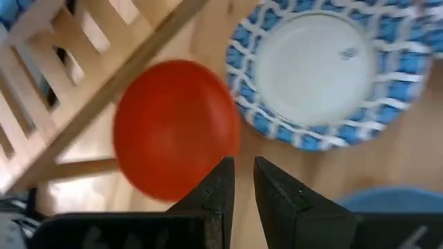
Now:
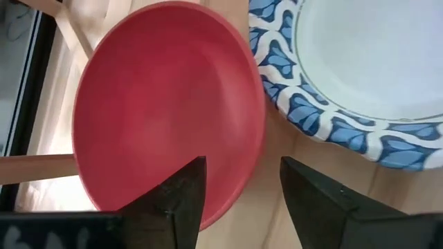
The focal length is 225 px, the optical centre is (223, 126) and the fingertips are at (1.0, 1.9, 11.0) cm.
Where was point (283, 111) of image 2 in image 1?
[250, 123]
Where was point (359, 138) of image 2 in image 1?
[291, 136]
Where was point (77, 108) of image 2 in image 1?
[115, 127]
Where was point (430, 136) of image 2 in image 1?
[323, 133]
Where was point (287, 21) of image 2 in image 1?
[249, 66]
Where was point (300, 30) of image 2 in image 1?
[258, 71]
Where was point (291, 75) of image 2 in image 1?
[254, 100]
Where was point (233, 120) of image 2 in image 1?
[219, 132]
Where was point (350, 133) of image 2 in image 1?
[286, 133]
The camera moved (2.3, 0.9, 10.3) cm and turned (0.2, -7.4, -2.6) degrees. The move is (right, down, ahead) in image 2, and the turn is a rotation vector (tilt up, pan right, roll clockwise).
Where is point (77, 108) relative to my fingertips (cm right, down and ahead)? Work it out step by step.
In image 1: (115, 127)
Lens distortion: small
Corrected for the turn = (115, 127) rotated by (-0.2, 7.4, 2.6) degrees = (149, 124)
Disparity in x = 149 - 77 = 72 px
Pixels from centre = 149 - 223 = -74 px
Depth = (focal length * move right - pixels from centre * move ahead) / disparity = (225 * 2.3 - (-74) * 10.3) / 72 = (517.5 - (-762.2)) / 72 = 1279.7 / 72 = 17.8 cm
Right of the camera ~ -11.7 cm
Down from the camera ~ -1.5 cm
Offset = (right, down, depth) - fingertips = (-11.7, -1.5, 17.8) - (1.0, 1.9, 11.0) = (-12.7, -3.4, 6.8) cm
Would closing now pinch that exact spot? no
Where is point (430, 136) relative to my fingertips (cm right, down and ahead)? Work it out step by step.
In image 1: (323, 133)
Lens distortion: small
Corrected for the turn = (323, 133) rotated by (-0.2, 7.4, 2.6) degrees = (360, 140)
Disparity in x = 360 - 430 = -70 px
Pixels from centre = 360 - 223 = 137 px
Depth = (focal length * move right - pixels from centre * move ahead) / disparity = (225 * 2.3 - 137 * 10.3) / (-70) = (517.5 - 1411.1) / (-70) = -893.6 / (-70) = 12.8 cm
Right of the camera = (x - centre x) * depth / focal length = (430 - 223) * 12.8 / 225 = 11.8 cm
Down from the camera = (y - centre y) * depth / focal length = (136 - 126) * 12.8 / 225 = 0.6 cm
Offset = (right, down, depth) - fingertips = (11.8, 0.6, 12.8) - (1.0, 1.9, 11.0) = (10.8, -1.3, 1.8) cm
Would closing now pinch that exact spot? no
